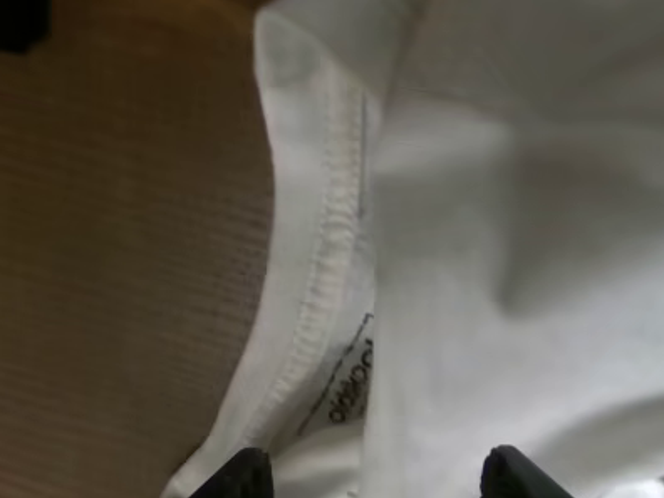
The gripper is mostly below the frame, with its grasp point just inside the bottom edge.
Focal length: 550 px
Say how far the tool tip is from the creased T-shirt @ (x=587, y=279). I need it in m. 0.059
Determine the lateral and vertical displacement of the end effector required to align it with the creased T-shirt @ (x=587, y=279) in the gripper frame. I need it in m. 0.044 to the right, 0.023 up
